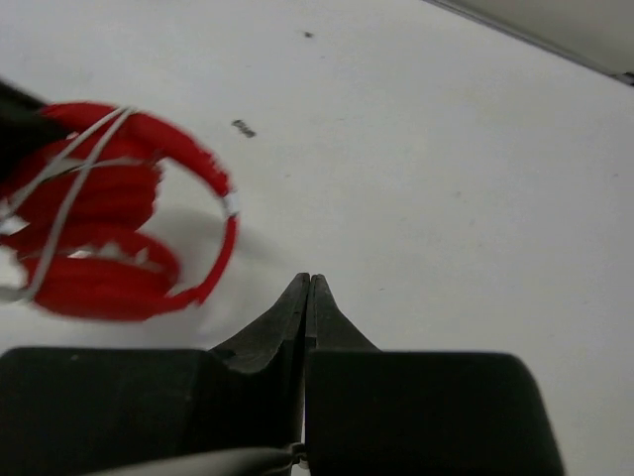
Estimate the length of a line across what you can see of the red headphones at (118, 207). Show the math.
True span ≈ 12.9 cm
Edge pixels: (109, 319), (127, 108)
Span in the image = √((127 − 109)² + (319 − 108)²) = 212 px
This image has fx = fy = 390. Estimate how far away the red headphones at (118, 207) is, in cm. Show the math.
Depth = focal length × true span ÷ span in the image = 390 × 12.9 ÷ 212 = 23.7 cm
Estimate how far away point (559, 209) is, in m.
0.489
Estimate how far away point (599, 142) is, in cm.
54.6
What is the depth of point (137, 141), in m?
0.239
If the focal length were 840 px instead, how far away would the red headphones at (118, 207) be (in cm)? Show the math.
Depth = focal length × true span ÷ span in the image = 840 × 12.9 ÷ 212 = 51.1 cm
